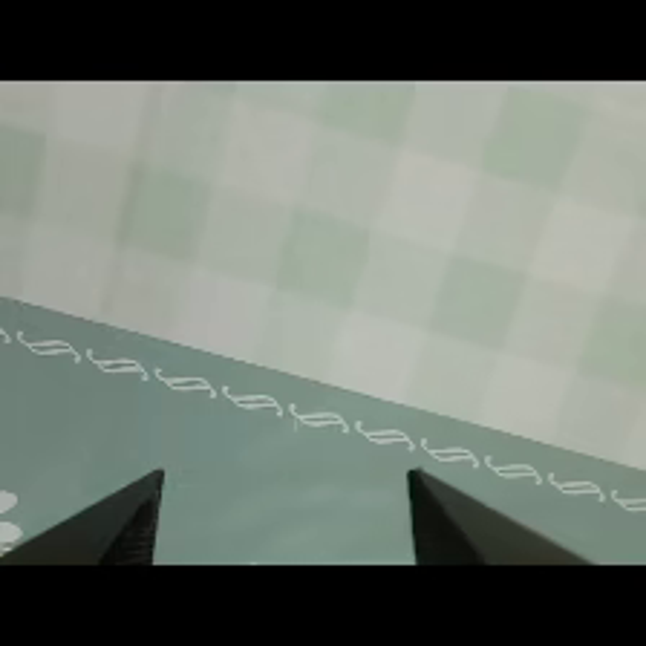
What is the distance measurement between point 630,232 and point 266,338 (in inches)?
7.20

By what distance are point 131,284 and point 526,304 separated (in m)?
0.196

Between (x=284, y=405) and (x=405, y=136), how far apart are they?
0.144 meters

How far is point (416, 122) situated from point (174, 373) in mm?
169

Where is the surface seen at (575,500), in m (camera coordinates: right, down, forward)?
(0.158, 0.076, 0.356)

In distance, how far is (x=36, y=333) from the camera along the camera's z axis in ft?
1.095

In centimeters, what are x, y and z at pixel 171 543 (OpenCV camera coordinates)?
(-6.0, 10.1, 36.2)

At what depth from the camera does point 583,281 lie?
1.067 feet

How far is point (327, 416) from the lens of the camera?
0.346 m

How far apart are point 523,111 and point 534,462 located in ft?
0.580

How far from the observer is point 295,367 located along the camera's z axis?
338mm

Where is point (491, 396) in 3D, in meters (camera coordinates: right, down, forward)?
(0.109, 0.019, 0.341)

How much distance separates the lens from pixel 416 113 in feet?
1.001

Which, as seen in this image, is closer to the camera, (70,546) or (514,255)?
(70,546)

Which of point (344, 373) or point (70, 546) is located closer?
point (70, 546)

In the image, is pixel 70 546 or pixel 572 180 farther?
pixel 572 180

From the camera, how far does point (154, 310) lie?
1.081ft

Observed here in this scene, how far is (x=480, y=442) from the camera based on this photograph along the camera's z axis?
348mm

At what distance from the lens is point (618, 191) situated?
0.314 m

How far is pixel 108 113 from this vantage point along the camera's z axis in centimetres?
30.4

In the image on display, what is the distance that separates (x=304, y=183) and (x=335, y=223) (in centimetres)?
2.4
